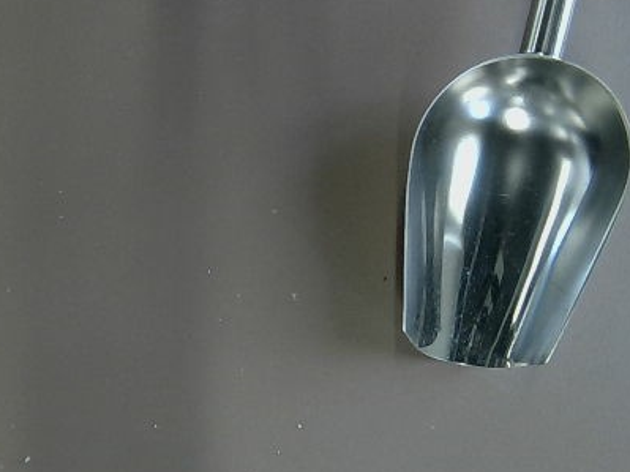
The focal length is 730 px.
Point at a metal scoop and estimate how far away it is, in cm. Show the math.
Position in the image: (523, 149)
Edges: (458, 77), (629, 134)
Apparent size = sqrt((629 - 458)^2 + (134 - 77)^2) = 180 px
Real size ≈ 7.7 cm
Distance from the camera = focal length * real size / apparent size = 730 * 7.7 / 180 = 31.2 cm
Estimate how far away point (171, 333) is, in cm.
35.8
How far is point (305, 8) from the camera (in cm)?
36.3
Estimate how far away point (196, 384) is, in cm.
35.8
